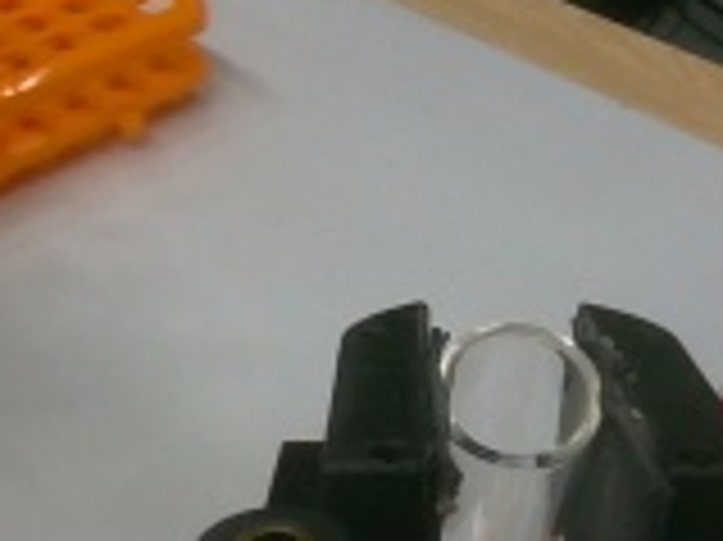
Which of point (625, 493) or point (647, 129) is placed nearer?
point (625, 493)

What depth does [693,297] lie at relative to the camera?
1.202ft

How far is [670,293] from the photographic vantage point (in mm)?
369

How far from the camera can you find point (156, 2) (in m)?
0.45

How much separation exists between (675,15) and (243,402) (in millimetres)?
1673

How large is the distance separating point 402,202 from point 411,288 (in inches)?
2.06

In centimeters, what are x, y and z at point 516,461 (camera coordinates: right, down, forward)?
(1.3, 1.7, 8.5)

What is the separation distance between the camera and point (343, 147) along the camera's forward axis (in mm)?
441

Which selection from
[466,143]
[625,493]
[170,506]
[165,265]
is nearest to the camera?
[625,493]

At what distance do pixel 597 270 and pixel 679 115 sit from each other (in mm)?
153

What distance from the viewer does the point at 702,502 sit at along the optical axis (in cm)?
7.2

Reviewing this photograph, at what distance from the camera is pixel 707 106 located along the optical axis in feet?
1.64

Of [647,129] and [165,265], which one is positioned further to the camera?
[647,129]

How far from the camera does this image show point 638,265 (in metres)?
0.38

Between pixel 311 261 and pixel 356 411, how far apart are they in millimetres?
301

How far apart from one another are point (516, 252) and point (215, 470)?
0.488ft

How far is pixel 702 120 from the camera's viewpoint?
1.607 ft

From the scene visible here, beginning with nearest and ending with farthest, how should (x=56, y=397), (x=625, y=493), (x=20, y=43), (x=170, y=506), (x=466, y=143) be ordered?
(x=625, y=493), (x=170, y=506), (x=56, y=397), (x=20, y=43), (x=466, y=143)

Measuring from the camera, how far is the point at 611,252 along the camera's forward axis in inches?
15.26

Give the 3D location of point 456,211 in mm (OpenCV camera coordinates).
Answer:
(39, -24, 406)

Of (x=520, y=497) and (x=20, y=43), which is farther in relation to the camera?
(x=20, y=43)

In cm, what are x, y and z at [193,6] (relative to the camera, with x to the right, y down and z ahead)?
(-7.2, -11.3, 43.7)

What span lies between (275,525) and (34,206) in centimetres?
36.5
